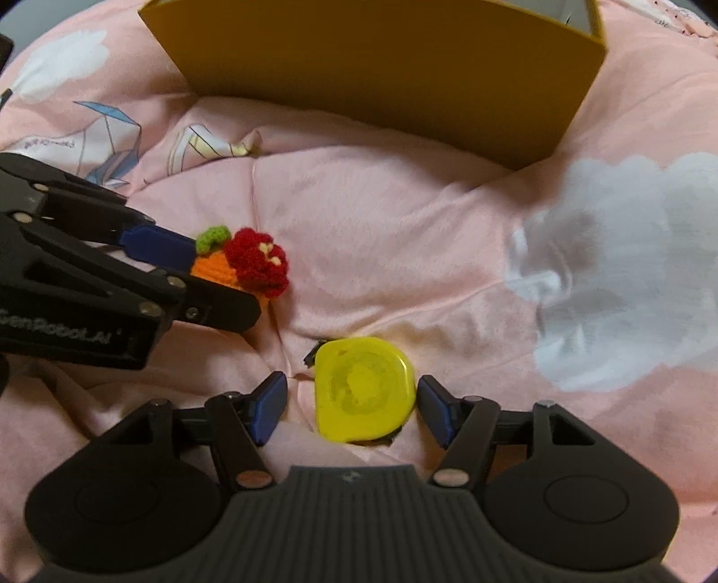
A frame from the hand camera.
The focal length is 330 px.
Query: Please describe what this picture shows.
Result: Two black robotic grippers are working over a pink patterned fabric, one holding a small crocheted item and the other positioned around a small rounded yellow object, with an open box at the top of the view.
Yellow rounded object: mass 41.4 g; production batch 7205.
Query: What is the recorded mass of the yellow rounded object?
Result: 41.4 g
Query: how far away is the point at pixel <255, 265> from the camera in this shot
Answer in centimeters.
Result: 15.1
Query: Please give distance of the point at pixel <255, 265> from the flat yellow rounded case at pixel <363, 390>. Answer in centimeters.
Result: 7.5
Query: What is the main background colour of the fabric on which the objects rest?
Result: The fabric is mainly pale pink.
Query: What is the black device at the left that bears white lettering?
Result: A robotic gripper
